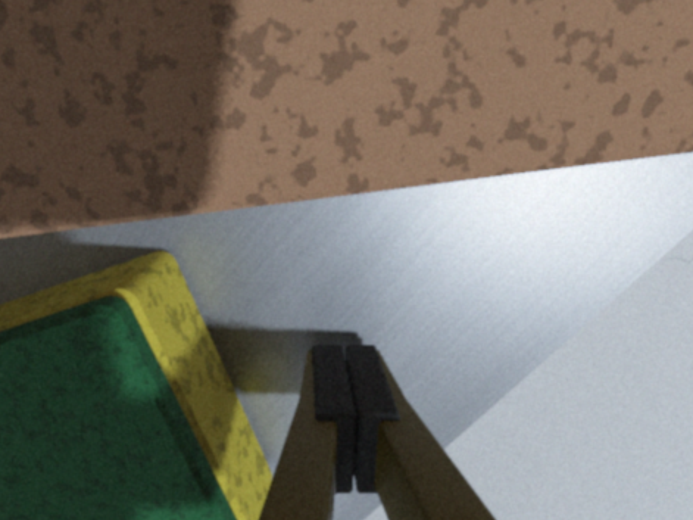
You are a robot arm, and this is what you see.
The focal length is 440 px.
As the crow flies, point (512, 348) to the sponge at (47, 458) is 10.0 centimetres.
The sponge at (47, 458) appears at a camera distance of 7.3 centimetres.
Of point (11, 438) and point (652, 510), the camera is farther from point (652, 510).
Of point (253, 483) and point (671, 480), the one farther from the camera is point (671, 480).
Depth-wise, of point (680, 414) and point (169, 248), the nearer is point (169, 248).
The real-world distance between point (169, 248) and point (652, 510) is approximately 14.8 centimetres.
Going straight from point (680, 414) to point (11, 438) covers 15.2 centimetres.
